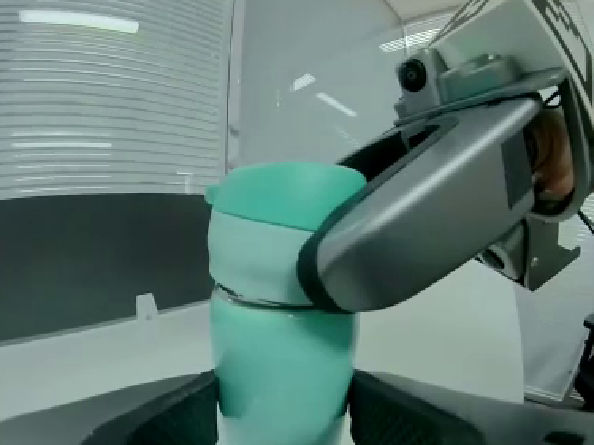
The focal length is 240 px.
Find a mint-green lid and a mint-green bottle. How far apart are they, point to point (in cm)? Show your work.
Mint-green lid: at (282, 193), depth ≈ 6.5 cm
Mint-green bottle: at (282, 357), depth ≈ 7.2 cm
Difference across the image ≈ 4.9 cm
Depth difference = 7.2 − 6.5 = 0.7 cm
Total distance = √(difference across the image² + depth difference²) = √(4.9² + 0.7²) = 4.9 cm
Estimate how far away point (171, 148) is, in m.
0.47
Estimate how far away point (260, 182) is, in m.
0.07
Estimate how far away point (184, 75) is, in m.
0.45
